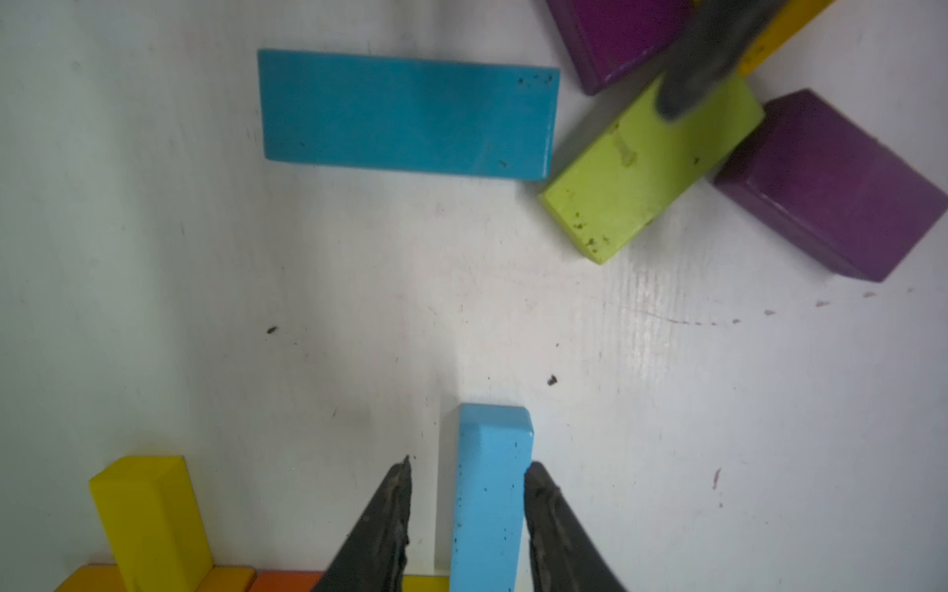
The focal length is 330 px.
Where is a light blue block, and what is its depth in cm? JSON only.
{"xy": [367, 112], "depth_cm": 10.2}
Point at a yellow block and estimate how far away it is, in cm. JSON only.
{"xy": [143, 494], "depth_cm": 14.0}
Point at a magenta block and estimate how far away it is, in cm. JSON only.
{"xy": [811, 173], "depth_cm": 10.0}
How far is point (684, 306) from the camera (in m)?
0.124
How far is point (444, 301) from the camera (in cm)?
12.8
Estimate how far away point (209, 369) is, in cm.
14.0
